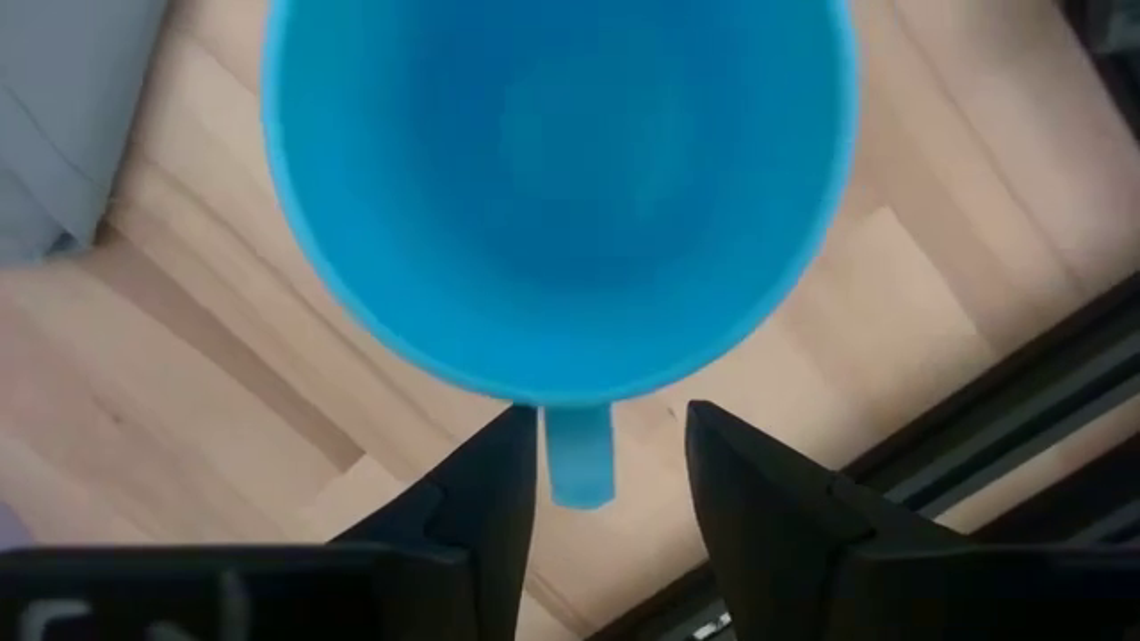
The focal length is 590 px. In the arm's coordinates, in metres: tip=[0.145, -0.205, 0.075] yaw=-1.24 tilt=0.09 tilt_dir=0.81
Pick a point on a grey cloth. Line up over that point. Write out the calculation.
Grey cloth: at (77, 43)
Spot straight below the gripper: (609, 308)
Error right in the image ≈ -0.148 m
Error up in the image ≈ 0.077 m
Image right, in the arm's axes = (cos(yaw), sin(yaw)) = (cos(-1.24), sin(-1.24)) = (0.325, -0.946)
Image up, in the arm's axes = (-sin(yaw), cos(yaw)) = (0.946, 0.325)
Move = error right × image right + error up × image up = -0.148 × (0.325, -0.946) + 0.077 × (0.946, 0.325) = (0.025, 0.165) m
Goal = tip + move = (0.145, -0.205) + (0.025, 0.165) = (0.170, -0.040) m
Distance to move = √(0.025² + 0.165²) = 0.167 m
Lined up already (within 0.02 m)? 0.167 ≥ 0.02, so no
